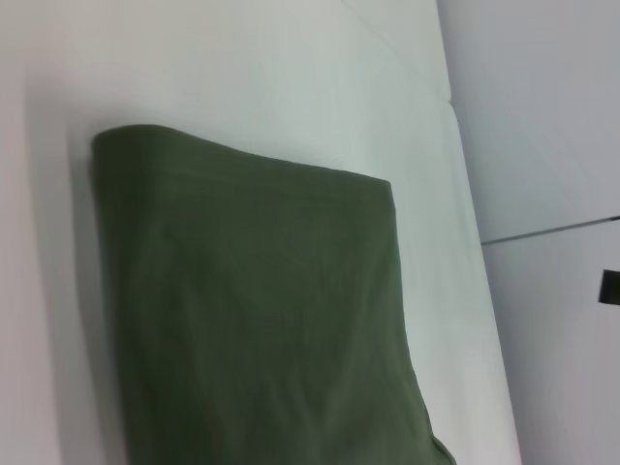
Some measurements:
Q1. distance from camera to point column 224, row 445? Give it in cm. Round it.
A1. Point column 224, row 445 sits about 22 cm away.

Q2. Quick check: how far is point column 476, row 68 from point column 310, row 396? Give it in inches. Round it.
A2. 27 in

